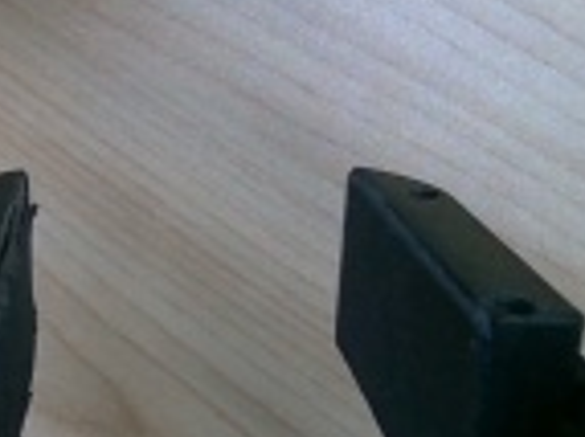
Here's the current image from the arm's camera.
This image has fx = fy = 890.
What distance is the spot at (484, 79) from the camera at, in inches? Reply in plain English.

6.6 in, roughly.

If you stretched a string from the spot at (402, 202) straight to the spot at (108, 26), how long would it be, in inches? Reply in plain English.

I get 3.1 in.

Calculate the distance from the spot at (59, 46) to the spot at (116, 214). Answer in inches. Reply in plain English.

About 1.3 in apart.

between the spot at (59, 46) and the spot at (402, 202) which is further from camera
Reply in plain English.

Probably the spot at (59, 46).

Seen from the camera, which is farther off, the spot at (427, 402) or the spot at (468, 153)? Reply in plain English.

It's the spot at (468, 153).

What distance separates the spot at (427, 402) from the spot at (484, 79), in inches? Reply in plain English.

I'd say 3.7 in.

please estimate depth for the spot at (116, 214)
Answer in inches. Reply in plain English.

About 6.0 in.

